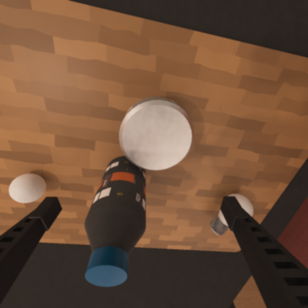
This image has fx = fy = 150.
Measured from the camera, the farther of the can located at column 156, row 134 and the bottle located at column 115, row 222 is the can.
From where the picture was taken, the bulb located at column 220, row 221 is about 25 centimeters away.
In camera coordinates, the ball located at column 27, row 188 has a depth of 19 centimeters.
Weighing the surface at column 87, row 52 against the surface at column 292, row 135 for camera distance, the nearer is the surface at column 87, row 52.
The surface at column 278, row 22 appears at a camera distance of 16 centimeters.
